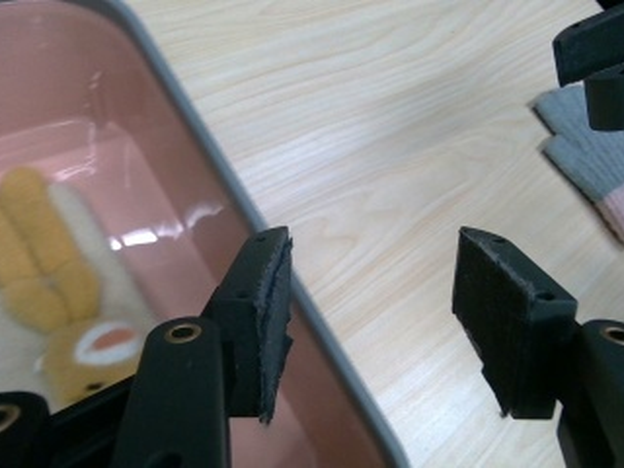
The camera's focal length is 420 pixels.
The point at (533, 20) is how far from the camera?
roughly 42.0 cm
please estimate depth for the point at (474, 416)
roughly 25.3 cm
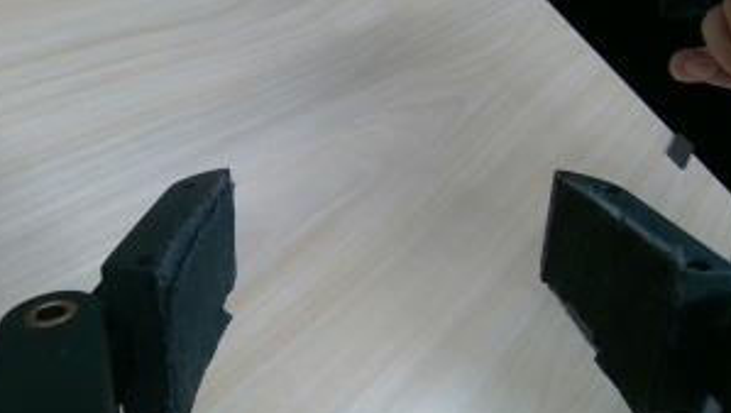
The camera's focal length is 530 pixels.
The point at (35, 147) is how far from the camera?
roughly 22.7 cm
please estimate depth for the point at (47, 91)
roughly 24.1 cm
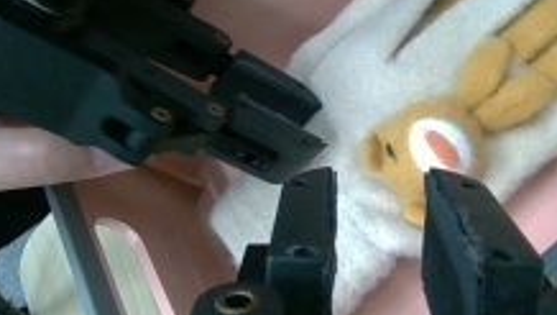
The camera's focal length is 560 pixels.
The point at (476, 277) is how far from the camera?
roughly 7.0 cm
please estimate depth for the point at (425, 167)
roughly 18.6 cm
